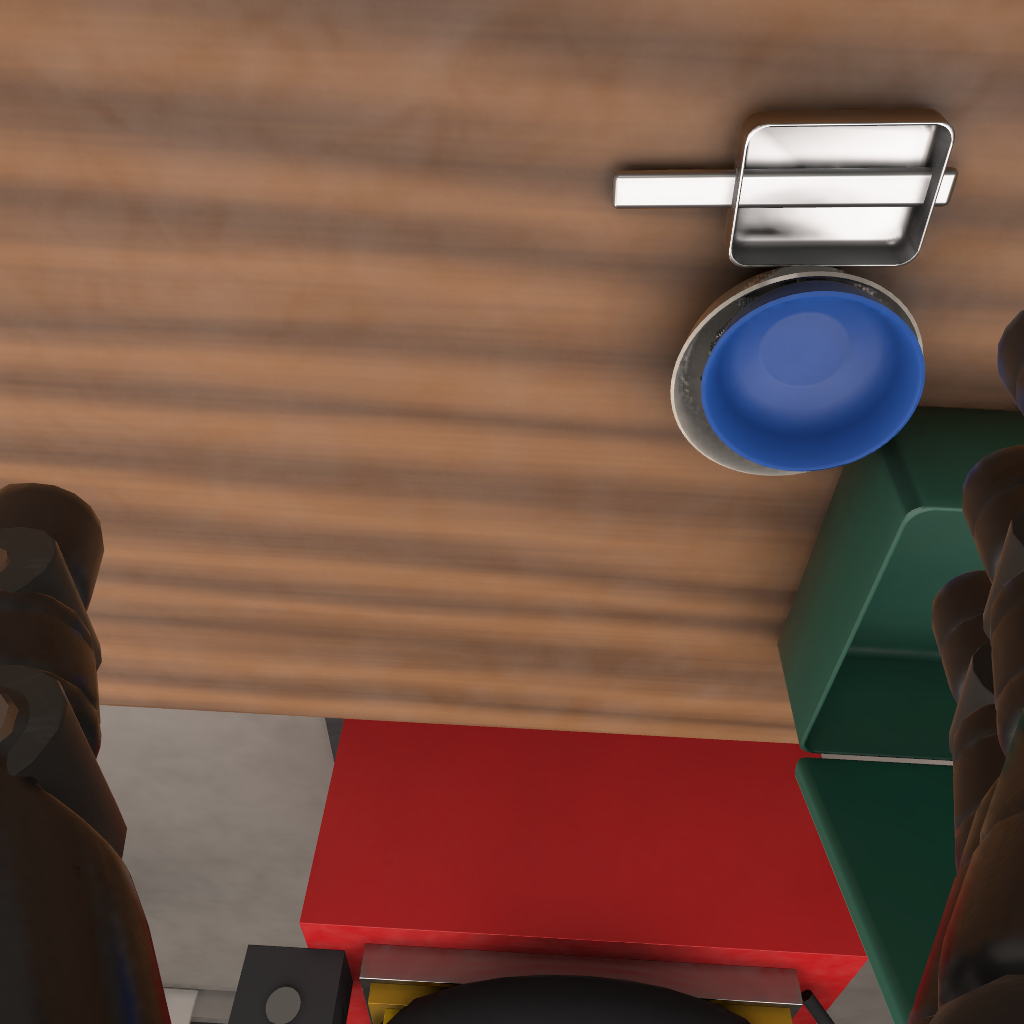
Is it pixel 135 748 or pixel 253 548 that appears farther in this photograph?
pixel 135 748

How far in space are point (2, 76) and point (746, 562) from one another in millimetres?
439

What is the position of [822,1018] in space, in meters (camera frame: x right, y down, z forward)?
(0.566, 0.924, 1.587)

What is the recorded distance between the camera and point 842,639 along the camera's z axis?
0.452 meters

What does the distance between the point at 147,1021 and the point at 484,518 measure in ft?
1.450

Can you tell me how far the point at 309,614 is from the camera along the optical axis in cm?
57.6

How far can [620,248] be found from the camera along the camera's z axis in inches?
15.38

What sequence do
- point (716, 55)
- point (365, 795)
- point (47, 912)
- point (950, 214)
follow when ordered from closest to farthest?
point (47, 912) < point (716, 55) < point (950, 214) < point (365, 795)

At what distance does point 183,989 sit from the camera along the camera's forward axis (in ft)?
11.417

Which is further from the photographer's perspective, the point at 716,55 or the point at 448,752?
the point at 448,752

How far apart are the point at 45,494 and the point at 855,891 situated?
419 millimetres

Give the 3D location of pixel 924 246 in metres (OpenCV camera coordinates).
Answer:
(0.182, -0.117, 0.383)

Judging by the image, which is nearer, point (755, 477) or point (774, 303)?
point (774, 303)

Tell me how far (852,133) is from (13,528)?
0.345m

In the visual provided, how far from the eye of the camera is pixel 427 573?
0.543 metres

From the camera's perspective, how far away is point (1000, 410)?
0.435m

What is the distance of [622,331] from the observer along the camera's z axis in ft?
1.376

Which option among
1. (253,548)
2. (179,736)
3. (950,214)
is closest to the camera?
(950,214)

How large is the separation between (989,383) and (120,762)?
2390 mm

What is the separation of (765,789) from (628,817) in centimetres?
28.9

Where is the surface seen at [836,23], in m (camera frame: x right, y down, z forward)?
(0.121, -0.183, 0.326)

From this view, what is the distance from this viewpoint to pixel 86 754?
0.306 feet

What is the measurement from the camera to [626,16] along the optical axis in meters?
0.327
